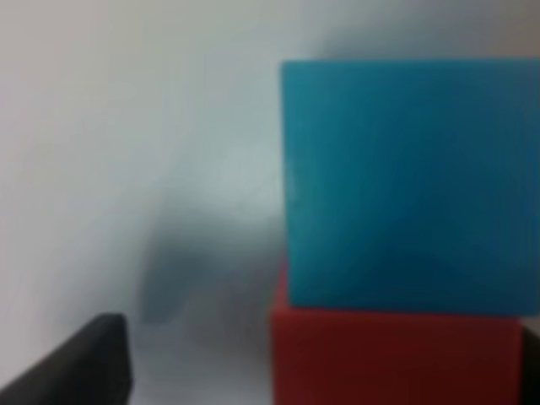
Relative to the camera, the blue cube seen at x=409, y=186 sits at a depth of 7.7 centimetres.
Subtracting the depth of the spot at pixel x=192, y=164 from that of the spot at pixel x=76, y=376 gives -2.8 centimetres.
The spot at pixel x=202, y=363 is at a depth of 12.7 centimetres.
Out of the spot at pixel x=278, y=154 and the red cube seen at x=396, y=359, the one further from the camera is the spot at pixel x=278, y=154.
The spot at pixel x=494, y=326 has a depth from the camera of 7.9 centimetres.
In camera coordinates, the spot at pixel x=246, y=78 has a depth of 11.4 centimetres.
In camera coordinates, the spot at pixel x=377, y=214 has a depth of 7.8 centimetres.
